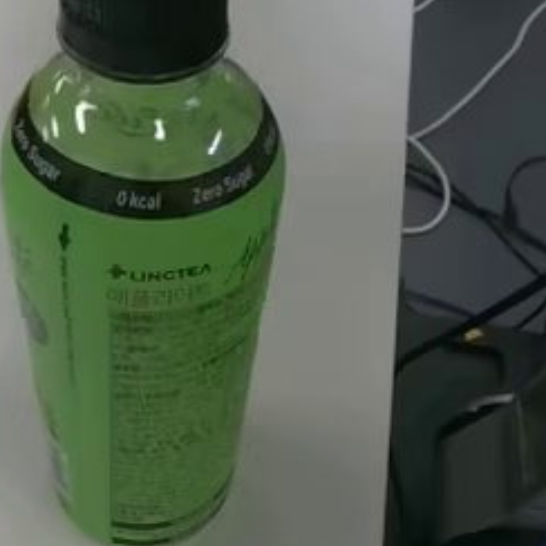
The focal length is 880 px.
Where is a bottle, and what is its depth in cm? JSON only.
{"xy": [142, 200], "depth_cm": 17.0}
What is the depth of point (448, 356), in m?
1.02
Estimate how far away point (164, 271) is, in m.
0.18
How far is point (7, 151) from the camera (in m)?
0.18
